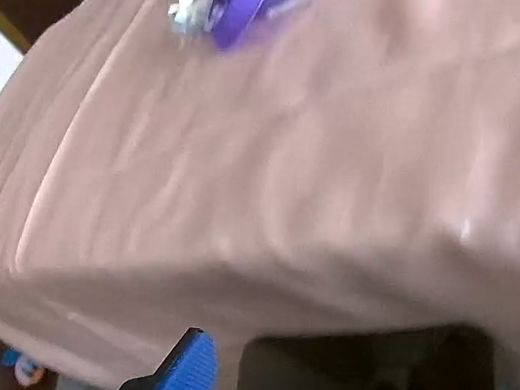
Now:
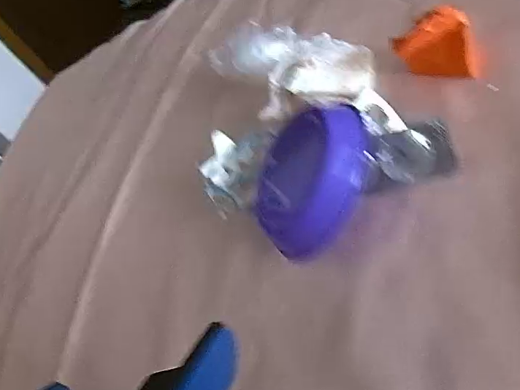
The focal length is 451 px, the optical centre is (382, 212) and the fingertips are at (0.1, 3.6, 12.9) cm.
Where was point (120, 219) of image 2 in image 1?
[103, 79]
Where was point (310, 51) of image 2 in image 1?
out of view
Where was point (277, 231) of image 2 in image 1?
[215, 30]
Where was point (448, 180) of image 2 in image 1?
out of view
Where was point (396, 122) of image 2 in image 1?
out of view
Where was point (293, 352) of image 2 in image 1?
[218, 102]
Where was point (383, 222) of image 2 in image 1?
[293, 16]
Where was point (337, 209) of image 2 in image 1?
[255, 6]
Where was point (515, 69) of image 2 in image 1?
out of view
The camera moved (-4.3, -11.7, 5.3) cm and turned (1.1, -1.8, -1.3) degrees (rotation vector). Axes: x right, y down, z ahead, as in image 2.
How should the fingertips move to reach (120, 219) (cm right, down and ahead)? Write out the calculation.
Same point in image 1: (103, 79)
Lens distortion: too large to triangulate
Estimated depth ≈ 27.8 cm
Right of the camera ≈ -18.4 cm
Down from the camera ≈ 0.5 cm
From the fingertips = (right, down, depth) − fingertips = (-18.4, 0.5, 27.8) − (0.1, 3.6, 12.9) = (-18.5, -3.1, 14.9) cm
Between the fingers? no
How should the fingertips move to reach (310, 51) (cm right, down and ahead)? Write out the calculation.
Same point in image 1: out of view, so can't triangulate
Estimated depth ≈ 24.3 cm
Right of the camera ≈ -4.1 cm
Down from the camera ≈ -9.1 cm
From the fingertips = (right, down, depth) − fingertips = (-4.1, -9.1, 24.3) − (0.1, 3.6, 12.9) = (-4.2, -12.7, 11.4) cm
Between the fingers? no
